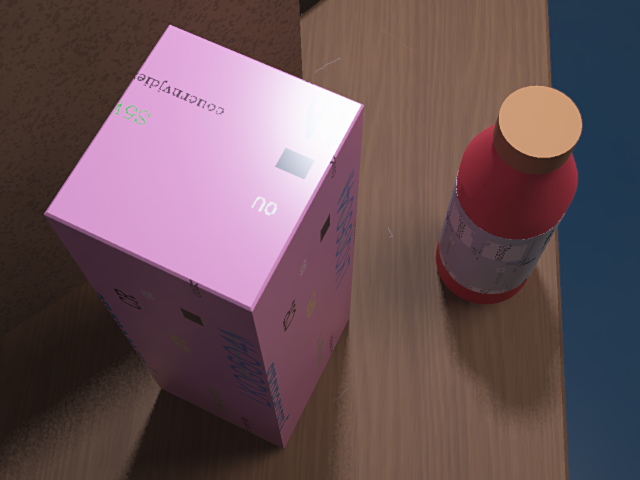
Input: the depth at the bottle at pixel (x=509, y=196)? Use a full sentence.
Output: The bottle at pixel (x=509, y=196) sits 14.1 inches from the camera.
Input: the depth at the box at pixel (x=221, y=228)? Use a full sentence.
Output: The box at pixel (x=221, y=228) sits 10.0 inches from the camera.
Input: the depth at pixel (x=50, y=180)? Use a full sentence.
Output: Pixel (x=50, y=180) sits 14.6 inches from the camera.
